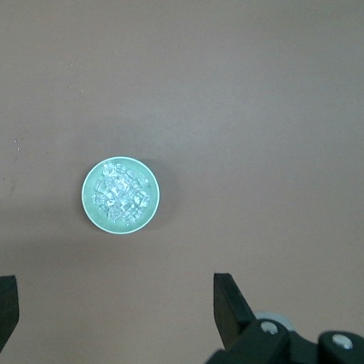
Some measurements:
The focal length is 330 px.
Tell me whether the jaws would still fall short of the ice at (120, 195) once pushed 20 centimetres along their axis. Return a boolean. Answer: True
